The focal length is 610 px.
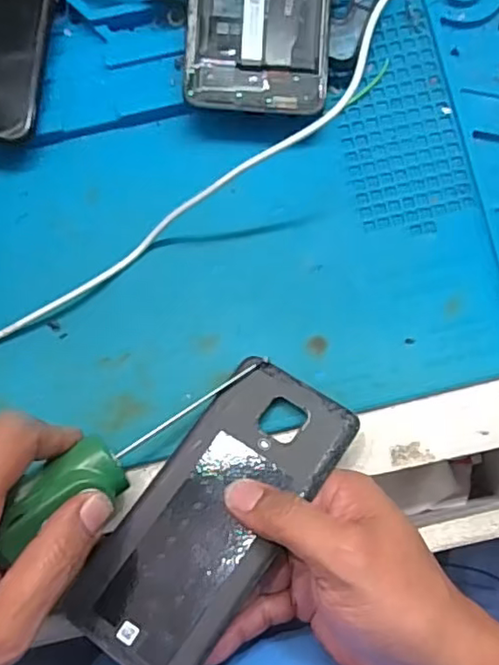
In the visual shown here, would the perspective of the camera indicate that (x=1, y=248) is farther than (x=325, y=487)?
Yes

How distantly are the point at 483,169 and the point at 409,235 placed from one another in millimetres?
56

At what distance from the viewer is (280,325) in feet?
1.093

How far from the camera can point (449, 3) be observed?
368 mm

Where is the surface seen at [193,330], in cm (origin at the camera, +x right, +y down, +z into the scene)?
(-3.0, 0.1, 33.7)

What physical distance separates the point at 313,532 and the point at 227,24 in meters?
0.265

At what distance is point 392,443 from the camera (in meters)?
0.320

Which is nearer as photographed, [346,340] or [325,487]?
[325,487]

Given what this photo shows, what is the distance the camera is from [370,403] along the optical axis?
32.0 cm

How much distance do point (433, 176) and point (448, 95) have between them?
0.155 feet

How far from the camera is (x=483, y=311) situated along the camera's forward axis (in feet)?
1.079

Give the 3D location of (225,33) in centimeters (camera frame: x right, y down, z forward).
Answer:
(-1.1, -15.4, 34.3)

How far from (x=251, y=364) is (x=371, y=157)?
135 millimetres

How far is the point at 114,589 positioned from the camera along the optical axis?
285mm

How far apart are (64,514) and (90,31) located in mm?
270

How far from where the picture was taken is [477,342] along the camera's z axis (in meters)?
0.324

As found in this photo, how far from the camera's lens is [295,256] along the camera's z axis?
34.0 centimetres

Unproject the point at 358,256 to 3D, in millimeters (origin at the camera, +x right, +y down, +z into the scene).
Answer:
(61, -41, 340)

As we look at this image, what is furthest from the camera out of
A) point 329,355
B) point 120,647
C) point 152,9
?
point 152,9

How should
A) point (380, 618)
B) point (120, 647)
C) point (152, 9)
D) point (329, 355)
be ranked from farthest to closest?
point (152, 9), point (329, 355), point (120, 647), point (380, 618)

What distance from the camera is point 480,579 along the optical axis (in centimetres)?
46.7

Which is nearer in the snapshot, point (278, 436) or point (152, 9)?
point (278, 436)

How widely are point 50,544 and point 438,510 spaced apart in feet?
0.778
